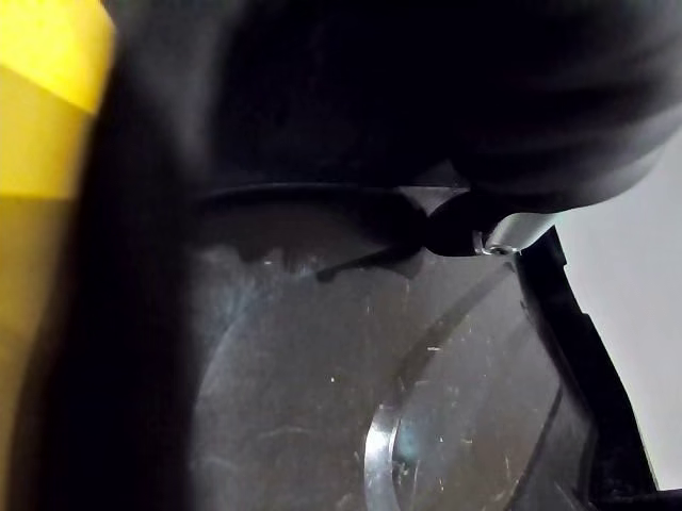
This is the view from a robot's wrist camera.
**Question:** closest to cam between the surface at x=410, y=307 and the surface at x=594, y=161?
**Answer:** The surface at x=594, y=161.

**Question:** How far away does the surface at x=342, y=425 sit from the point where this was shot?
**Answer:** About 91 mm.

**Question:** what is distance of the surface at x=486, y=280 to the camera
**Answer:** About 146 mm.

